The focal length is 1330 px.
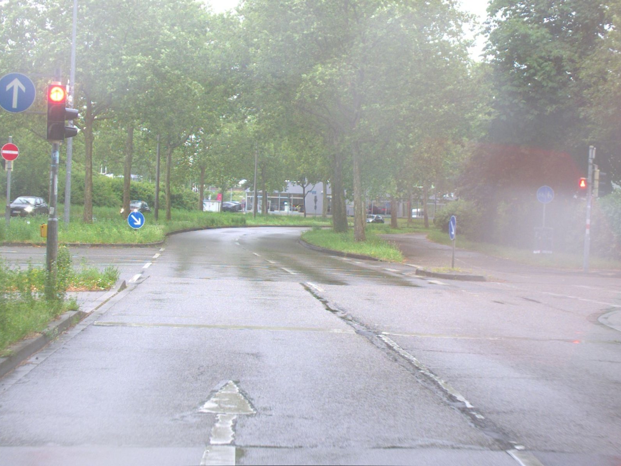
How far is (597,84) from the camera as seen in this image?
5563 cm

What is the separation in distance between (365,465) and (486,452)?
2.98 ft

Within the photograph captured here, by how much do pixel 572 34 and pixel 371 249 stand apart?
1621 centimetres

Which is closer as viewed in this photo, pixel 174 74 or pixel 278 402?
pixel 278 402

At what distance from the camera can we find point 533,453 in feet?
27.6

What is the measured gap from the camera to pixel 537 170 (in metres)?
55.8

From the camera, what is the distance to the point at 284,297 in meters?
22.2

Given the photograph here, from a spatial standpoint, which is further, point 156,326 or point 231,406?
point 156,326

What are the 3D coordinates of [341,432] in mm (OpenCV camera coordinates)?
(208, 1340, 8991)

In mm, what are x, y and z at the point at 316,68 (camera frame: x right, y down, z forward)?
(225, -6539, 53302)

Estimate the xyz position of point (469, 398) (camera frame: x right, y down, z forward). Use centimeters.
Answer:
(133, 137, 1117)

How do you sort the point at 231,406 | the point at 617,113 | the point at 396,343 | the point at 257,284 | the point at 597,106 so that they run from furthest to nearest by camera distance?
the point at 597,106
the point at 617,113
the point at 257,284
the point at 396,343
the point at 231,406

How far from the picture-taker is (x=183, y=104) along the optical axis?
58466 millimetres

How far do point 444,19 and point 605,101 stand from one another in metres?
8.00

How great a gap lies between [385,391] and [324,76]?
39.3 m

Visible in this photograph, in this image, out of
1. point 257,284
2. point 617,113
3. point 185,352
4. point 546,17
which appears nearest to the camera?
point 185,352

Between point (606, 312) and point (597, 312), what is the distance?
413mm

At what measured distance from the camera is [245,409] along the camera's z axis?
9911 mm

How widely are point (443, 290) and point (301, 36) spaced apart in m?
25.5

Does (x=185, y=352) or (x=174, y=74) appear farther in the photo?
(x=174, y=74)

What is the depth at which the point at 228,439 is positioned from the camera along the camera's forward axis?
8.69 metres

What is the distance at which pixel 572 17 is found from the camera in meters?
61.2

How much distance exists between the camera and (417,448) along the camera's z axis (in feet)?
28.1
